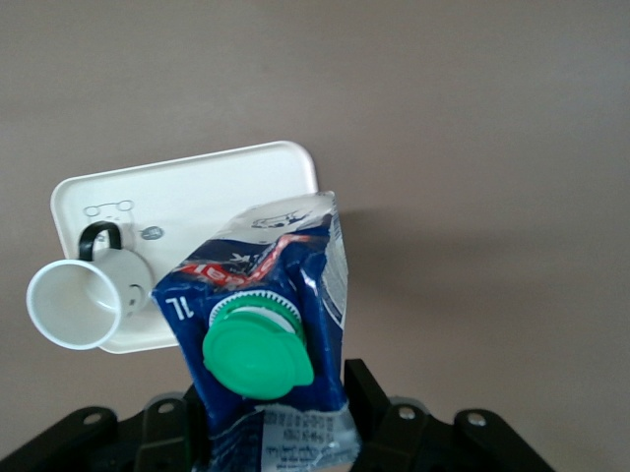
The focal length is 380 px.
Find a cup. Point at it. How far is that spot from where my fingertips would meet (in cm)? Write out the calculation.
Where the fingertips would meet: pixel (292, 376), depth ≈ 16.4 cm
Cup: pixel (80, 299), depth ≈ 44.7 cm
Forward = object depth - fingertip depth = 44.7 - 16.4 = 28.3 cm
Right of the fingertips ≈ -27.0 cm
Down from the fingertips ≈ 1.4 cm
Total distance = sqrt(forward^2 + right^2 + down^2) = sqrt(28.3^2 + (-27.0)^2 + 1.4^2) = 39.1 cm
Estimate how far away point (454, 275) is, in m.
0.460
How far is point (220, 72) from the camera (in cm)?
42.2
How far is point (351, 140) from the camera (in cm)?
43.3
